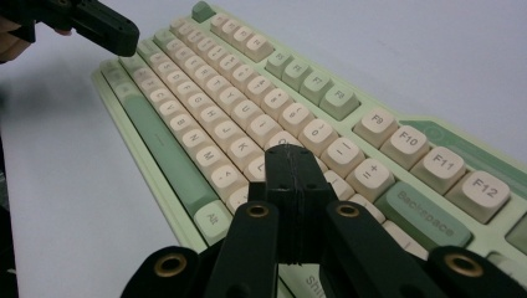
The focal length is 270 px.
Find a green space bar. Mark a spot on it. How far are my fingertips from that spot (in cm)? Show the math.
Where the fingertips would meet: at (284, 169), depth ≈ 11.2 cm
Green space bar: at (190, 186), depth ≈ 15.1 cm
Ahead = object depth - fingertip depth = 15.1 - 11.2 = 3.9 cm
Right of the fingertips ≈ -4.9 cm
Down from the fingertips ≈ 1.3 cm
Total distance = sqrt(ahead^2 + right^2 + down^2) = sqrt(3.9^2 + (-4.9)^2 + 1.3^2) = 6.4 cm
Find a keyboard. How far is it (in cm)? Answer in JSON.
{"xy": [216, 96], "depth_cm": 19.3}
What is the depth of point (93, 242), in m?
0.169
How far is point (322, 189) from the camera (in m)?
0.072
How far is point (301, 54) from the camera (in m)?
0.255
